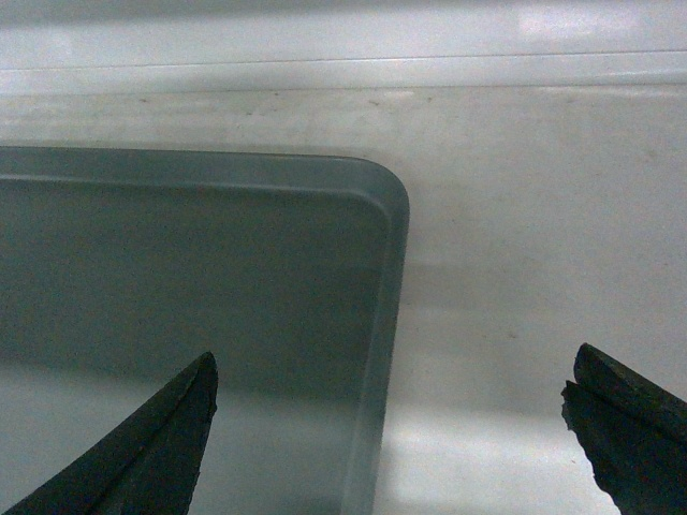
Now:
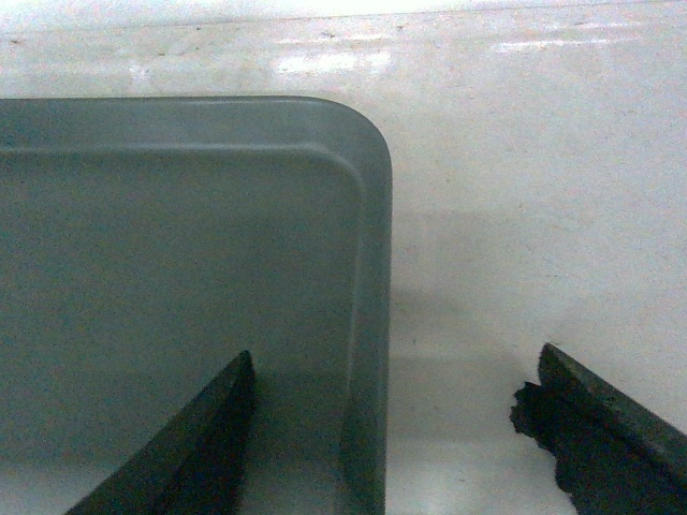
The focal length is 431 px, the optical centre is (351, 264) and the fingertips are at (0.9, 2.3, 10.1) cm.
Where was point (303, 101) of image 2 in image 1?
[351, 161]
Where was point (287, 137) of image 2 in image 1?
[338, 185]
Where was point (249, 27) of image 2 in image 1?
[314, 94]
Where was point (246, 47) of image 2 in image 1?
[312, 110]
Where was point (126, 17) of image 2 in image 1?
[224, 85]
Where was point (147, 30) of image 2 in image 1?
[239, 94]
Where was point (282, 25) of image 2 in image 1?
[339, 93]
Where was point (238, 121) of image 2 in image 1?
[305, 172]
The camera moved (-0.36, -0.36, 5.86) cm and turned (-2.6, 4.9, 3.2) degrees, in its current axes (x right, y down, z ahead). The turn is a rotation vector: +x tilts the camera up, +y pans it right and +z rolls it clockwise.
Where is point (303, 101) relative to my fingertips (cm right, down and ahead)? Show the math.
Same point in image 1: (351, 161)
Lens distortion: small
With the camera's turn undone = (351, 161) rotated by (2.6, -4.9, -3.2) degrees = (307, 141)
Disparity in y = 141 − 101 = 40 px
Pixels from centre = 141 − 264 = -123 px
Depth = (focal length × move down − pixels from centre × move ahead) ÷ disparity = (431 × (-0.36) − (-123) × 5.86) ÷ 40 = (-155.16 − (-720.78)) ÷ 40 = 565.62 ÷ 40 = 14.1 cm
Right of the camera = (x − centre x) × depth ÷ focal length = (303 − 351) × 14.1 ÷ 431 = -1.6 cm
Down from the camera = (y − centre y) × depth ÷ focal length = (101 − 264) × 14.1 ÷ 431 = -5.3 cm
Offset = (right, down, depth) − fingertips = (-1.6, -5.3, 14.1) − (0.9, 2.3, 10.1) = (-2.5, -7.6, 4.0) cm
Between the fingers? no
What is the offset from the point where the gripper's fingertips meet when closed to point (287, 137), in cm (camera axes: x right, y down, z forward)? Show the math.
Same point in image 1: (338, 185)
Lens distortion: small
With the camera's turn undone = (338, 185) rotated by (2.6, -4.9, -3.2) degrees = (296, 166)
Disparity in y = 166 − 137 = 29 px
Pixels from centre = 166 − 264 = -98 px
Depth = (focal length × move down − pixels from centre × move ahead) ÷ disparity = (431 × (-0.36) − (-98) × 5.86) ÷ 29 = (-155.16 − (-574.28)) ÷ 29 = 419.12 ÷ 29 = 14.5 cm
Right of the camera = (x − centre x) × depth ÷ focal length = (287 − 351) × 14.5 ÷ 431 = -2.2 cm
Down from the camera = (y − centre y) × depth ÷ focal length = (137 − 264) × 14.5 ÷ 431 = -4.3 cm
Offset = (right, down, depth) − fingertips = (-2.2, -4.3, 14.5) − (0.9, 2.3, 10.1) = (-3.1, -6.6, 4.4) cm
Between the fingers? no
